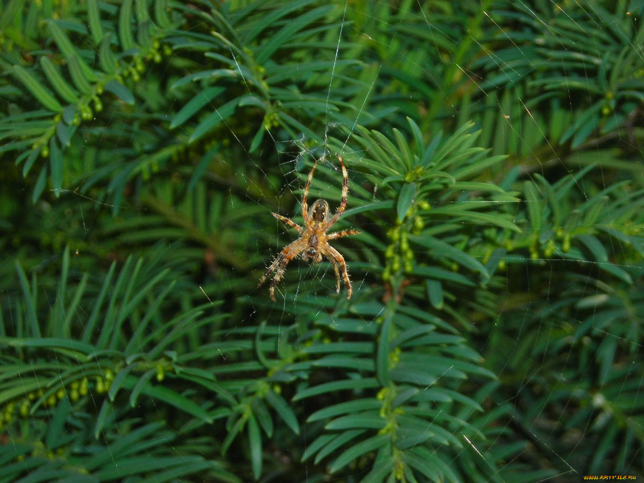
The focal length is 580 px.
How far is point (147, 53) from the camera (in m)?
0.082
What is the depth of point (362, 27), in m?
0.094
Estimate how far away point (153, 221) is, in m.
0.102
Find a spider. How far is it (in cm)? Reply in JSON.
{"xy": [315, 237], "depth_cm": 13.4}
